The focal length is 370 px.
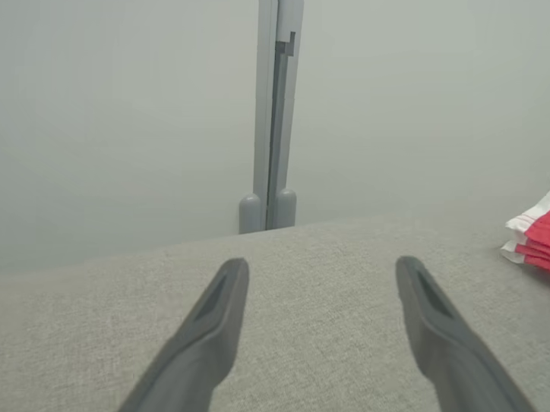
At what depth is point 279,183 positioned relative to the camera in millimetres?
697

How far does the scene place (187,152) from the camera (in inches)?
23.81

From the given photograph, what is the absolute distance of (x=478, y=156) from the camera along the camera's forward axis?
2.866 feet

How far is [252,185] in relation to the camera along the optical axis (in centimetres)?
67.6

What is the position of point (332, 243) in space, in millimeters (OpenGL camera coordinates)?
(49, -32, -316)

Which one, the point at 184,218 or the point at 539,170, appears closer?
the point at 184,218

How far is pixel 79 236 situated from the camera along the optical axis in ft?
1.940

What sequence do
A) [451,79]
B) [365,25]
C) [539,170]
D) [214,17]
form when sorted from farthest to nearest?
[539,170]
[451,79]
[365,25]
[214,17]

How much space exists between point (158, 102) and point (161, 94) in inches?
0.48

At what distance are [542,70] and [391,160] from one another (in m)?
0.444

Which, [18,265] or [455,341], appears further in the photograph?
[18,265]

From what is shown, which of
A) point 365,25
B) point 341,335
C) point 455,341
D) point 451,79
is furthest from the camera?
point 451,79

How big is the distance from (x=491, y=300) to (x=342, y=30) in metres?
0.520

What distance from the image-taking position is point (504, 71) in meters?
0.784

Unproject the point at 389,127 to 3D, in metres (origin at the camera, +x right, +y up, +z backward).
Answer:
(0.230, 0.158, -0.741)

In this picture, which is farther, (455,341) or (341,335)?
(341,335)

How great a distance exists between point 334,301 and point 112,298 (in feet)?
0.447

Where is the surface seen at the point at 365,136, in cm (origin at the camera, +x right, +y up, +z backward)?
(17.8, 13.7, -72.9)

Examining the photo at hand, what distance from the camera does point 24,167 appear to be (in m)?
0.528

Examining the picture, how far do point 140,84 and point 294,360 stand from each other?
47.0cm

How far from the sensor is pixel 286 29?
0.590 metres

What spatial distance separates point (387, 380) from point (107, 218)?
0.528m

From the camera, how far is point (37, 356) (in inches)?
7.42
